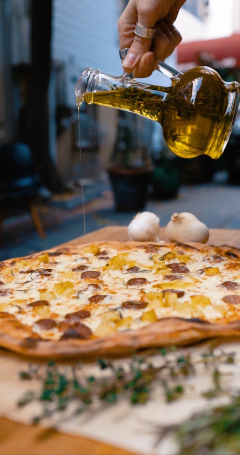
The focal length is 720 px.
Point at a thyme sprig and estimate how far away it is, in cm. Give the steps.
Pixel: (117, 381)
Opposite edges: (18, 402), (233, 360)
Span in pixels = sqrt((233 - 18)**2 + (402 - 360)**2) = 219 px
Real span ~ 20.4 cm
Depth = focal length * real span / span in pixels = 720 * 20.4 / 219 = 67.1 cm
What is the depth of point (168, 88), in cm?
87.2
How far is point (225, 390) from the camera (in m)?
0.660
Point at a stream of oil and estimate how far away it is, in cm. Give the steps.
Pixel: (81, 171)
Opposite edges: (78, 107), (84, 234)
Span in pixels = sqrt((84 - 78)**2 + (234 - 107)**2) = 127 px
Real span ~ 18.7 cm
Depth = focal length * real span / span in pixels = 720 * 18.7 / 127 = 106.0 cm
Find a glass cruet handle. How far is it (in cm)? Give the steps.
Pixel: (159, 67)
Opposite edges: (120, 58), (181, 75)
Span in pixels = sqrt((181 - 120)**2 + (75 - 58)**2) = 63 px
Real span ~ 7.9 cm
Depth = focal length * real span / span in pixels = 720 * 7.9 / 63 = 90.3 cm
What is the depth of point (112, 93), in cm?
87.2
